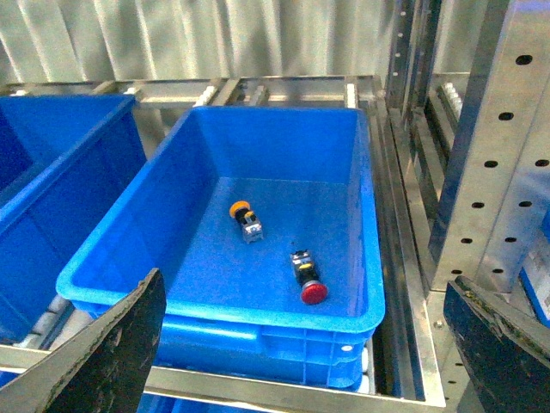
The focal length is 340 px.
From the lens, the surface at <468, 202> is about 34 centimeters away.
Looking through the camera, the surface at <155, 261> is about 52 centimeters away.
The surface at <257, 201> lies at roughly 70 centimeters from the camera.
As the crow flies, the surface at <468, 202> to the surface at <206, 181> is 50 centimeters.
Between the surface at <206, 181> and the surface at <227, 291>, the more distant from the lens is the surface at <206, 181>.
The distance between the camera and the surface at <309, 299> comes out to 49 centimeters.
